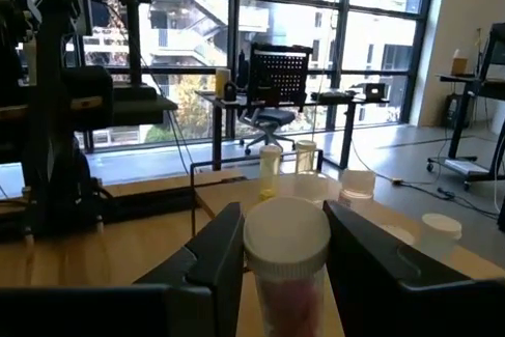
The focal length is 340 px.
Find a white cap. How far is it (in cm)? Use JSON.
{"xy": [286, 225], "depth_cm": 9.8}
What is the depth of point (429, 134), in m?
4.775
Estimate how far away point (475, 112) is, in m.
4.589
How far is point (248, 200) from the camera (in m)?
0.407
